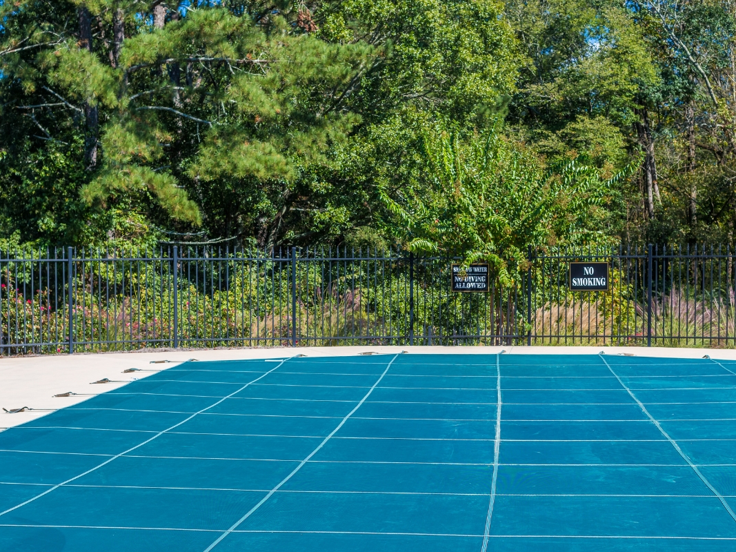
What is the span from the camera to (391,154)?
25.8 m

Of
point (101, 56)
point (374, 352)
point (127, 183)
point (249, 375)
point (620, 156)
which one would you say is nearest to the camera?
point (249, 375)

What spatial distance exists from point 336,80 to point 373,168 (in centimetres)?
316

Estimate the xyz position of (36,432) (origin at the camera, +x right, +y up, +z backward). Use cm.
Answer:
(-378, -179, -994)

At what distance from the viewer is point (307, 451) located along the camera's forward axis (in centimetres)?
903

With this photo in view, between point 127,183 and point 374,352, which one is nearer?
point 374,352

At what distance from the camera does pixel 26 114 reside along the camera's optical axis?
2523cm

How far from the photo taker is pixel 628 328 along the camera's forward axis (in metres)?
17.5

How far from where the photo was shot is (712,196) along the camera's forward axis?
31.8m

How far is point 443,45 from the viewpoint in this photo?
87.0ft

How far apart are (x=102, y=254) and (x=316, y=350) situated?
827 cm

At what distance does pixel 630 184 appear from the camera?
3621 cm

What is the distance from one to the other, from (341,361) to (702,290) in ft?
23.0

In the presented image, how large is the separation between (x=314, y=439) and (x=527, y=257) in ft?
29.6

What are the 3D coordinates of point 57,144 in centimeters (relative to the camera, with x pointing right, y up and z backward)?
(-818, 346, -2297)

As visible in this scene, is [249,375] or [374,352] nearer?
[249,375]

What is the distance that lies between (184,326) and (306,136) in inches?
239

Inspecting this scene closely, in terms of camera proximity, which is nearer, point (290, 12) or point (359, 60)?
point (359, 60)

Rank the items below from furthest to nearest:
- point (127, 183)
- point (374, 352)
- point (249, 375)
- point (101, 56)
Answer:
point (101, 56)
point (127, 183)
point (374, 352)
point (249, 375)

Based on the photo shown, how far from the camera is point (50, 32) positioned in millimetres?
22378

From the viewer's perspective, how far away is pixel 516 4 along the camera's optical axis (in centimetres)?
3842

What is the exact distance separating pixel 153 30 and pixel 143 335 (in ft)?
27.1

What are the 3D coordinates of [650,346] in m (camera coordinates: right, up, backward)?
(5.67, -1.42, -17.12)
